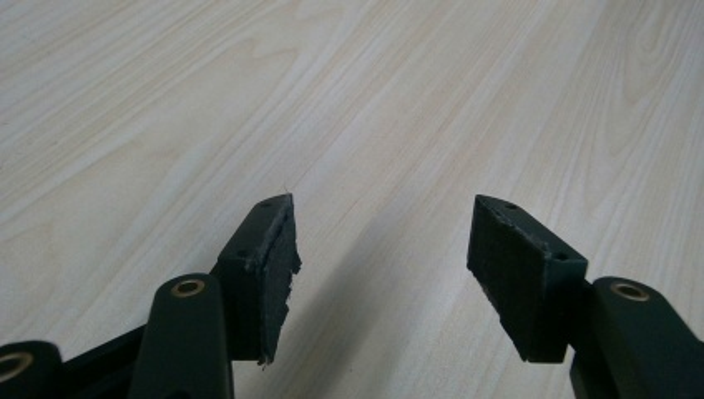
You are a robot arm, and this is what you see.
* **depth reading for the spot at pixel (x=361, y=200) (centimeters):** 15.9
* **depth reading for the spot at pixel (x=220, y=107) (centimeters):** 16.8
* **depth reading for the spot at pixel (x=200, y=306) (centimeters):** 6.1
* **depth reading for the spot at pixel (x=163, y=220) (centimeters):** 14.4
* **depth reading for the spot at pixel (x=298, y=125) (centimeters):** 17.0
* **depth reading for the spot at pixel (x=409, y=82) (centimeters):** 19.0
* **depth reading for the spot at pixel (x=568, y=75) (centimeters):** 20.9
